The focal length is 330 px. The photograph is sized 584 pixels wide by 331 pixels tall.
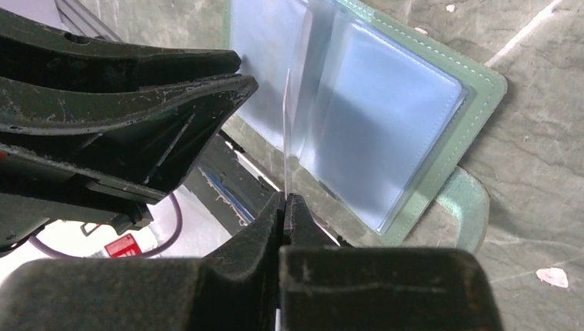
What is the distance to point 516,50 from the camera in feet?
0.34

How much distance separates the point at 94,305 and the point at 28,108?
10.6 cm

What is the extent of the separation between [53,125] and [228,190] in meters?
0.21

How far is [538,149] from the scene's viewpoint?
4.41 inches

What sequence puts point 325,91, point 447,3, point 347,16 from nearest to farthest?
1. point 447,3
2. point 347,16
3. point 325,91

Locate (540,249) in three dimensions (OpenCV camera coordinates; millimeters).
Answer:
(96, 32, 124)

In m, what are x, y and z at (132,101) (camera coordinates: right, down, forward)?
(-0.066, -0.026, 0.139)

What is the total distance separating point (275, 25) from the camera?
0.16m

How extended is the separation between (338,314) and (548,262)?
135mm

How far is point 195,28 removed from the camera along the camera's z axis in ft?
0.83

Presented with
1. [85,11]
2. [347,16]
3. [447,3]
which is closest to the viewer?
[447,3]

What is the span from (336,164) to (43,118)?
0.424 ft

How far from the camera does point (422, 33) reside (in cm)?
12.5

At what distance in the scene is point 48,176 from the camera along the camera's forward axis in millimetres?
131

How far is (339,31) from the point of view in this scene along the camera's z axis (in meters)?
0.14

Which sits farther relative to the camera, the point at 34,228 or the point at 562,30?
the point at 34,228

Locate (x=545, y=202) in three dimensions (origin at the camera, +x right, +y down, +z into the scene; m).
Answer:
(0.092, 0.014, 0.117)

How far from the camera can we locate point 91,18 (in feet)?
1.45

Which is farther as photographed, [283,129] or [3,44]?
[283,129]

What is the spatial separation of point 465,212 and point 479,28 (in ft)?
0.24

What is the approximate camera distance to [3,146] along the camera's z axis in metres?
0.10

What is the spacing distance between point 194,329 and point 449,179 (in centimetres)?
13.3
